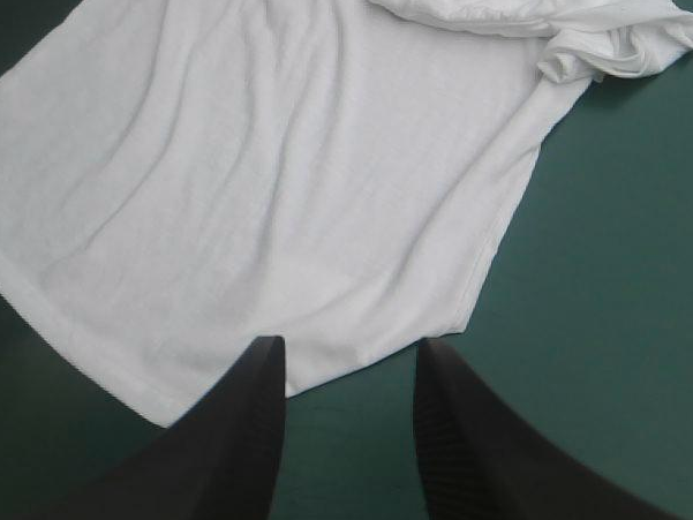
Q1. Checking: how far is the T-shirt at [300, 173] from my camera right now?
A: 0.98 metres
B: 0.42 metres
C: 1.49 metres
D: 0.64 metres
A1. B

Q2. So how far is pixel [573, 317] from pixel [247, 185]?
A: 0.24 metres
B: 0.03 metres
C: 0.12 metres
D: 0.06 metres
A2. A

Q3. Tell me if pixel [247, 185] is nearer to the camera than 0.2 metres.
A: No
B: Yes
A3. A

